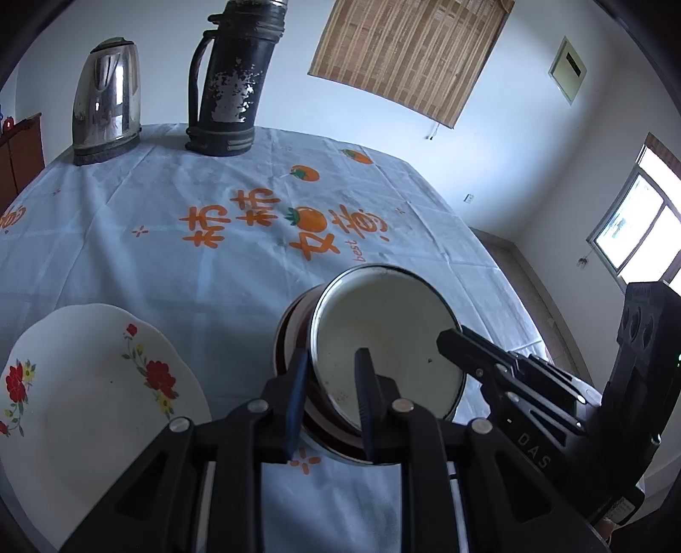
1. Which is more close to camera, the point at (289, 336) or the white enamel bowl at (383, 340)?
the point at (289, 336)
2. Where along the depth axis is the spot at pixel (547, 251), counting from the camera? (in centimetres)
233.5 centimetres
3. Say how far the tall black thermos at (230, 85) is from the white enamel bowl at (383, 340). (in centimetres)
43.0 centimetres
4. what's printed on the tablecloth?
it has orange chinese characters and little orange fruits with green leaves printed on it.
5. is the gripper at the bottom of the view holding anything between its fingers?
no, its two fingers are open in front of the bowl and don't seem to be gripping anything.
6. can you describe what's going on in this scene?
a table in a room with pale walls has a plate, some bowls, a metal kettle and a tall dark thermos on it. black gripper fingers reach in from the bottom, and another black gripper reaches in from the right toward the bowl. there's a window on the right and a striped blind on the back wall.
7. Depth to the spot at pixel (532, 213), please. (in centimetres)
245.2 centimetres
